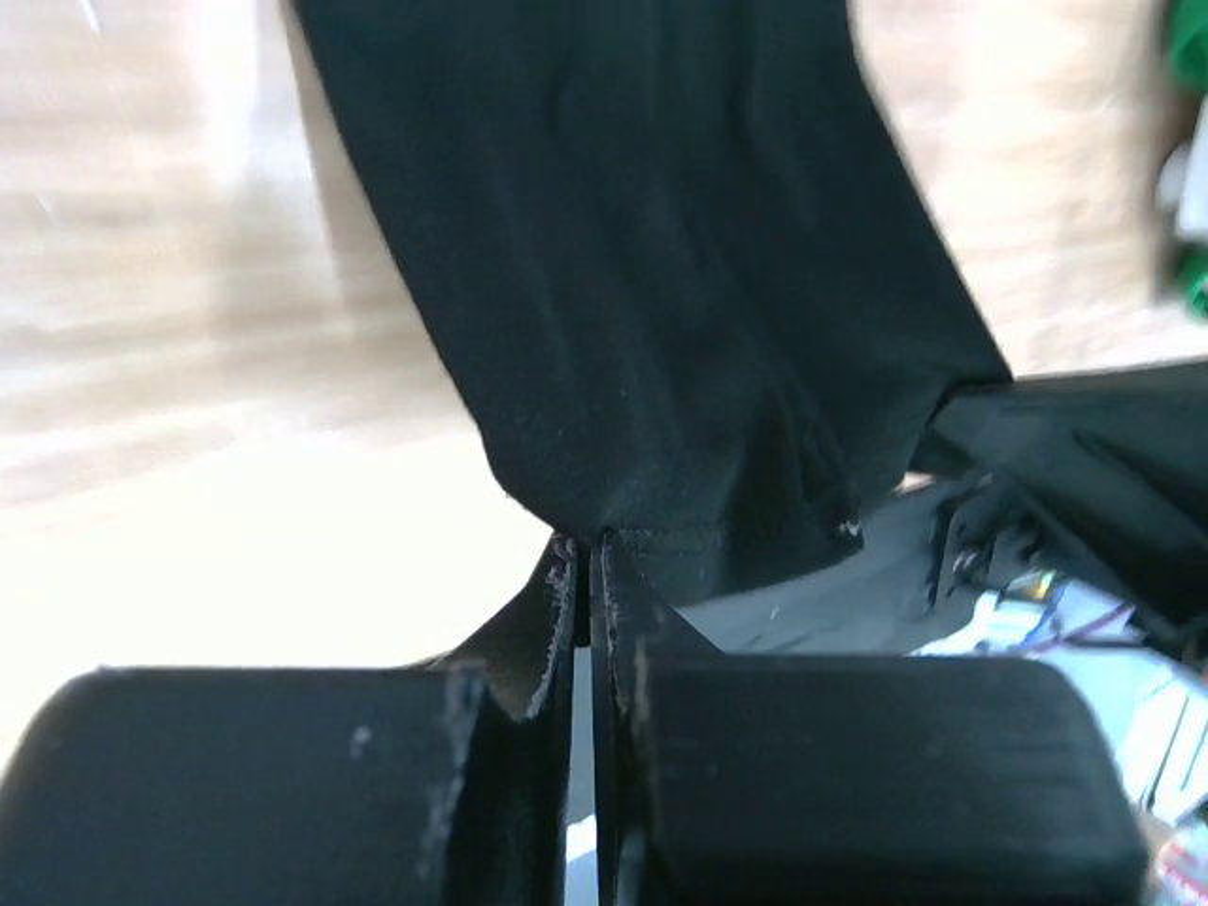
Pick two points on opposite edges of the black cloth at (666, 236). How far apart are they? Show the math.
Real size ≈ 15.1 cm
Endpoints: (435, 340), (890, 136)
Size in pixels = √((890 - 435)² + (340 - 136)²) = 499 px
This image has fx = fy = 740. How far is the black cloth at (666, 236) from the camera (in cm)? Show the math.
Distance from the camera = focal length × real size / size in pixels = 740 × 15.1 / 499 = 22.4 cm
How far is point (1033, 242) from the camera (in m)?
0.345
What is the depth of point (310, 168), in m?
0.186
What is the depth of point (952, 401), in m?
0.206
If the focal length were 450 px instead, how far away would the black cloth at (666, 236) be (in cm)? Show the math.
Distance from the camera = focal length × real size / size in pixels = 450 × 15.1 / 499 = 13.6 cm
